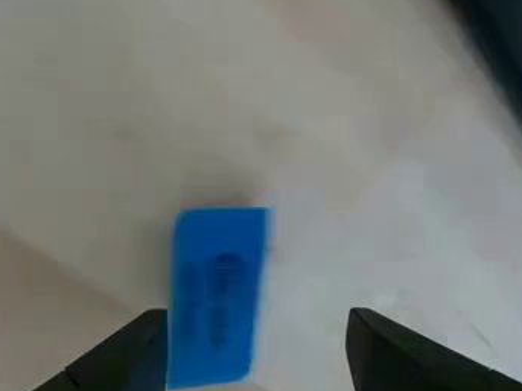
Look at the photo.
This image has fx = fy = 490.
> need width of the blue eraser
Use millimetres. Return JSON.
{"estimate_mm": 21}
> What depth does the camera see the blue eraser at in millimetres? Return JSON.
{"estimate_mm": 109}
